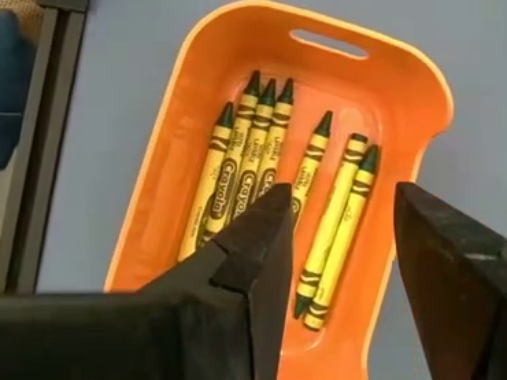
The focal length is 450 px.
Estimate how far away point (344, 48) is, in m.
0.203
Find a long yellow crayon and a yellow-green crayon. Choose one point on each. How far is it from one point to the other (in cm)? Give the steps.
Long yellow crayon: pixel (281, 118), depth ≈ 21.4 cm
Yellow-green crayon: pixel (318, 310), depth ≈ 21.0 cm
Offset in the image plane ≈ 9.2 cm
Depth offset = 21.4 − 21.0 = 0.4 cm
Total distance = √(offset in the image plane² + depth offset²) = √(9.2² + 0.4²) = 9.2 cm
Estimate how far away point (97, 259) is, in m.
0.216
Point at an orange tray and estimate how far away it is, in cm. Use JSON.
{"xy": [384, 91], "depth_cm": 20.6}
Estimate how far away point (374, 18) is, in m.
0.231
